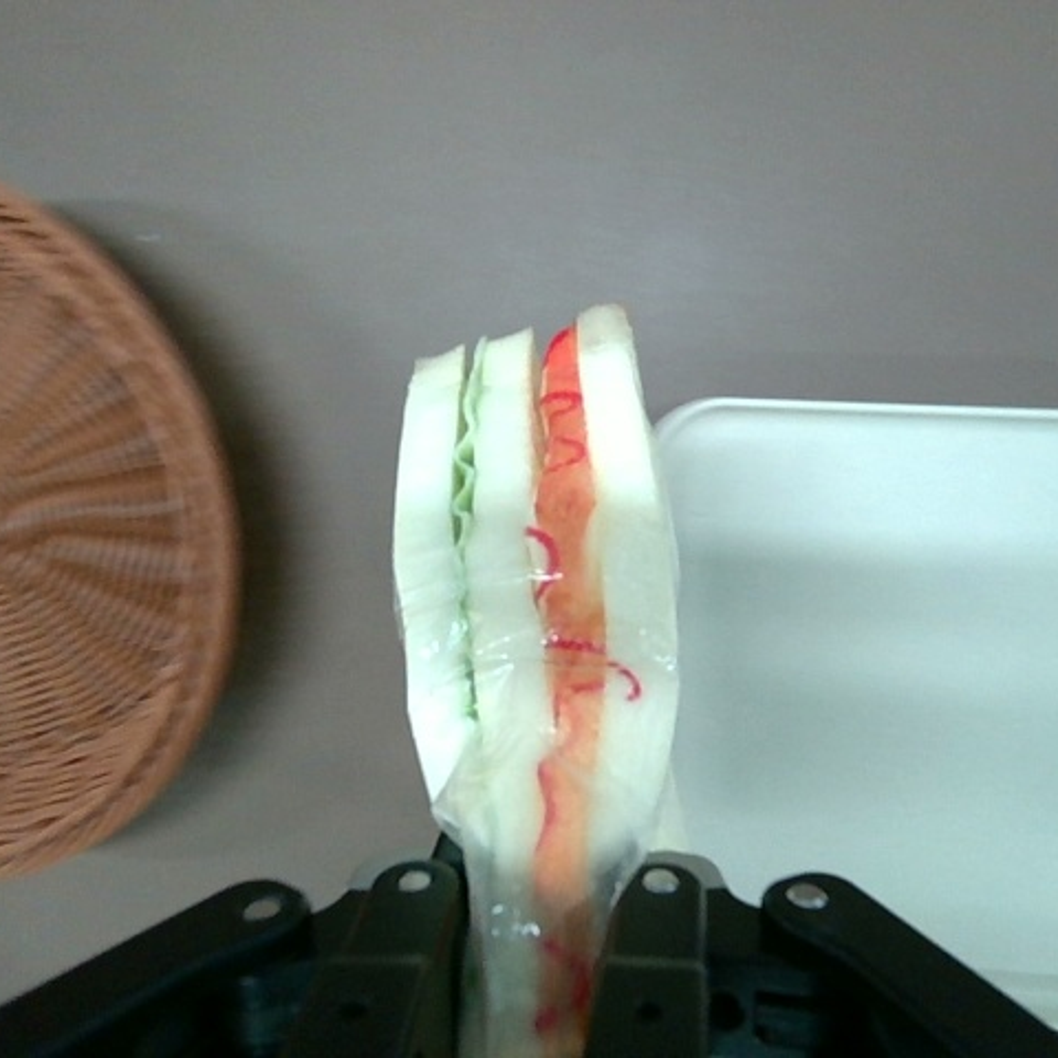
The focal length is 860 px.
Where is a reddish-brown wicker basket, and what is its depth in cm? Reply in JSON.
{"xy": [34, 574], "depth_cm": 36.9}
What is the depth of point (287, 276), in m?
0.354
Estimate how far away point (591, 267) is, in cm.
34.4
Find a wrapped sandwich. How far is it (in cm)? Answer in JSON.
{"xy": [538, 638], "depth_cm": 13.8}
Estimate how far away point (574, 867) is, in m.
0.126
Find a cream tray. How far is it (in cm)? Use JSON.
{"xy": [1003, 684], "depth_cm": 35.4}
